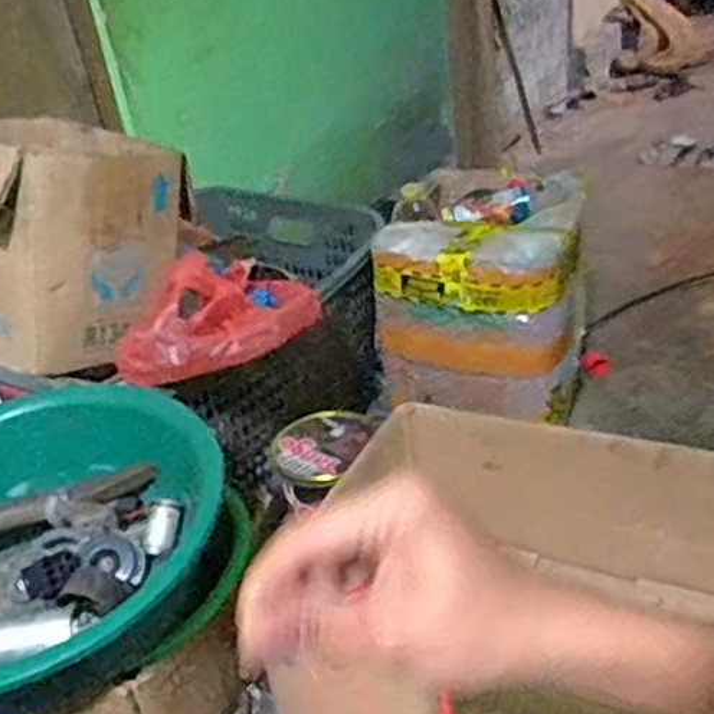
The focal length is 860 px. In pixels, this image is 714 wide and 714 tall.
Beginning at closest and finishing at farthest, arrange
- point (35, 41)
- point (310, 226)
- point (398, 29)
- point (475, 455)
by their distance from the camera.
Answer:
point (475, 455)
point (35, 41)
point (310, 226)
point (398, 29)

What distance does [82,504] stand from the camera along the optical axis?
2.949 feet

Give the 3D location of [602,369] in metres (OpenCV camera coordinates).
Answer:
(0.410, 0.020, 1.407)

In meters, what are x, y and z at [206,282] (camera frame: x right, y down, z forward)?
(-0.170, -0.084, 0.987)

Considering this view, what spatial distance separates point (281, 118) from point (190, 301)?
3.293 ft

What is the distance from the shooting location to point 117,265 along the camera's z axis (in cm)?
103.1

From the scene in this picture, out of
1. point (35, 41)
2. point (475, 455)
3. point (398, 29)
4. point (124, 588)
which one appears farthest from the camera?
point (398, 29)

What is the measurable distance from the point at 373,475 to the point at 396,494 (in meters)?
0.721

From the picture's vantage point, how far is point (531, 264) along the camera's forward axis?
1108 millimetres

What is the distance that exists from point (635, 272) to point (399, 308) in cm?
74.3

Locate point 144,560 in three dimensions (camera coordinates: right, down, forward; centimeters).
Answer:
(-21.2, 20.4, 87.4)

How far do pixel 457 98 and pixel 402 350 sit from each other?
2.512 ft

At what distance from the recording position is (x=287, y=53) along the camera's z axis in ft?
5.885

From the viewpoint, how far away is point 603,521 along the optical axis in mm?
1027

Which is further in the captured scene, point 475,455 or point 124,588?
point 475,455

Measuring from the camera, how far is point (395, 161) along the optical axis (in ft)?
6.223

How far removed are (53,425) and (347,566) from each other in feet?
2.192

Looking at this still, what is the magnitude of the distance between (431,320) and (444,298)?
48mm

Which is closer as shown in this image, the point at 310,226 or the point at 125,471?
the point at 125,471

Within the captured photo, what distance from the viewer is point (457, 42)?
172.8 cm

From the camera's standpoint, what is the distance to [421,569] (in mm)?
312

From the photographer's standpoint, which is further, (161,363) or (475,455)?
(475,455)

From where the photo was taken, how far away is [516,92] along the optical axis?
258.0 cm
